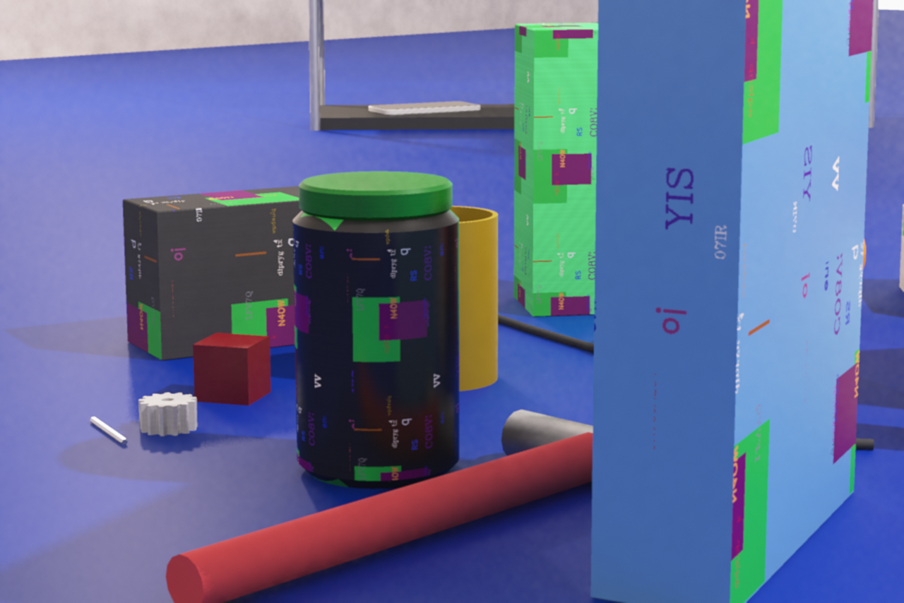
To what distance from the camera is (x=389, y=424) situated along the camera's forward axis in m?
0.95

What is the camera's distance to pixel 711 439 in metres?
0.77

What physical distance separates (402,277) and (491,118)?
1703 millimetres

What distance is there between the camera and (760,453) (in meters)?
0.80

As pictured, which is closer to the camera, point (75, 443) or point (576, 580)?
point (576, 580)

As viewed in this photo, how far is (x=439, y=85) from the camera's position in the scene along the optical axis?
10.946 ft

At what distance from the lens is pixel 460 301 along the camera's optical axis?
1.16 m

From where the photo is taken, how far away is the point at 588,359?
1.25 metres

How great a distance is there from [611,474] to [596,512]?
0.73 inches

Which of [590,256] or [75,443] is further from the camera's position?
[590,256]

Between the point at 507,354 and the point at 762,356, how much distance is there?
48.0 cm

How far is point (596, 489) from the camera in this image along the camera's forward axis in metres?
0.80

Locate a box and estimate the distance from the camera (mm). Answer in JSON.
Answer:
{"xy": [555, 168], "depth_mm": 1364}

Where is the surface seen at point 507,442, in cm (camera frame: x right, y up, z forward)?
(2.9, -7.4, 100.5)

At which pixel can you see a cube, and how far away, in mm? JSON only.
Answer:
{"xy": [232, 368], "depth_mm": 1131}

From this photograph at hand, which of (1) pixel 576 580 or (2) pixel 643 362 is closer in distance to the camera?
(2) pixel 643 362

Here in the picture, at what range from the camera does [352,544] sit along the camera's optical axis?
840mm

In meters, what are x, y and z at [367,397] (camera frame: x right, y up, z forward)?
(-0.042, -0.048, 0.951)

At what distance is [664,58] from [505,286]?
75.4 centimetres
